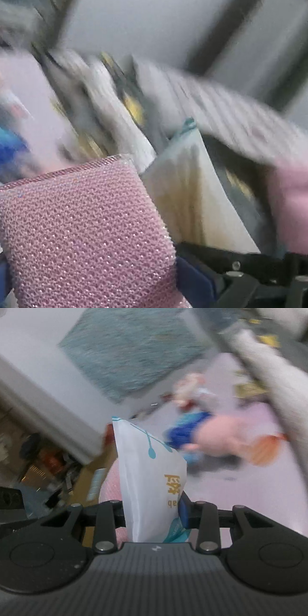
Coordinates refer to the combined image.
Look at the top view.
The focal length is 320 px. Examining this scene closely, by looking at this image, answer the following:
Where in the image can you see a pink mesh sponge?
(80, 233)

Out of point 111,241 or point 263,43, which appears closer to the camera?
point 111,241

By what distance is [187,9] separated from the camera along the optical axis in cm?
224.5

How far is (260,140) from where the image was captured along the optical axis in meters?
0.84

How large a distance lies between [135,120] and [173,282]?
1.676 ft

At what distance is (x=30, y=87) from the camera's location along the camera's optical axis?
1.984 feet

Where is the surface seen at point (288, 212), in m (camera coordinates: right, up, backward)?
(0.270, -0.108, -0.592)

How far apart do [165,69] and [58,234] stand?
808 millimetres

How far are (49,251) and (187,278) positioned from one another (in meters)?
0.06

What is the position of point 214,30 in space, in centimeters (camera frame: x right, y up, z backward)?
(51.9, 101.5, -249.1)

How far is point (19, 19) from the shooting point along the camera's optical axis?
1441 mm

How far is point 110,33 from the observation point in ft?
6.73

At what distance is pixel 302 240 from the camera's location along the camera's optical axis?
1.698ft

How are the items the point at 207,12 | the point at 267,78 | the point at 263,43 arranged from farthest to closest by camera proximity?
the point at 267,78 → the point at 263,43 → the point at 207,12

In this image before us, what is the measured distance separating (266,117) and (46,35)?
1295mm

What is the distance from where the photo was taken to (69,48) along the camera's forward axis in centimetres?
195.2

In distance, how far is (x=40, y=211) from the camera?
129 mm

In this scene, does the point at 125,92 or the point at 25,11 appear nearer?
the point at 125,92
